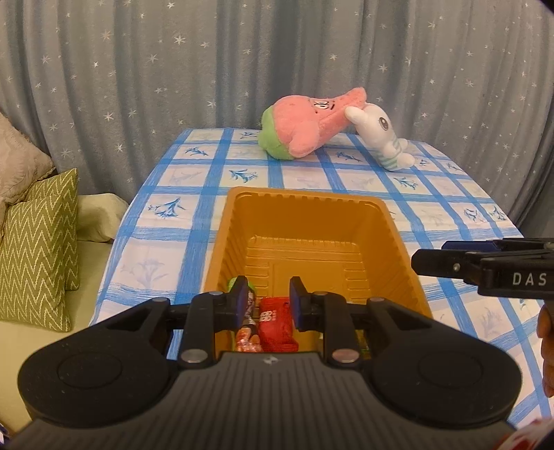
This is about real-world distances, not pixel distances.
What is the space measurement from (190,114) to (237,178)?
14.39 inches

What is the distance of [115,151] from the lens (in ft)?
2.405

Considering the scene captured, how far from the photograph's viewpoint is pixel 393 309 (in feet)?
0.272

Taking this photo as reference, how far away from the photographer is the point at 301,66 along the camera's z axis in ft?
2.207

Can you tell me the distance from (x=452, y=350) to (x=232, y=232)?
0.258 metres

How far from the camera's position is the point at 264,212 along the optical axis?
0.346 metres

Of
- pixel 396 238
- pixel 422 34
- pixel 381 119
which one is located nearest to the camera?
pixel 396 238

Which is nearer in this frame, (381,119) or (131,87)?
(381,119)

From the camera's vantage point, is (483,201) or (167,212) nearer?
(167,212)

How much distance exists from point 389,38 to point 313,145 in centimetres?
48.2

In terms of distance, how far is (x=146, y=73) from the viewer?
1.978ft

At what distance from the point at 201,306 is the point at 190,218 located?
0.310 meters

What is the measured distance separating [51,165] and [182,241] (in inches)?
32.85

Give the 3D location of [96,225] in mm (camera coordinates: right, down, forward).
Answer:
(-593, 23, 738)

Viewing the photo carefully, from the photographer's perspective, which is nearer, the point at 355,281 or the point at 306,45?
the point at 355,281

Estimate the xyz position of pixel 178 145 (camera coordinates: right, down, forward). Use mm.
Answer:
(-228, -184, 598)

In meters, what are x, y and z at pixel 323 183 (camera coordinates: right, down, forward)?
(0.103, -0.068, 0.486)

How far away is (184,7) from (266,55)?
27.8 centimetres

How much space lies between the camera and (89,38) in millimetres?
468

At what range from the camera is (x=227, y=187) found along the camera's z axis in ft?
1.488

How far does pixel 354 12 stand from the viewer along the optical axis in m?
0.480

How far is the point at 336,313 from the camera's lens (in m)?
0.087

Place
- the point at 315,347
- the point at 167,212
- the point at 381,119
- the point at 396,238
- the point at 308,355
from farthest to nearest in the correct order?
1. the point at 381,119
2. the point at 167,212
3. the point at 396,238
4. the point at 315,347
5. the point at 308,355
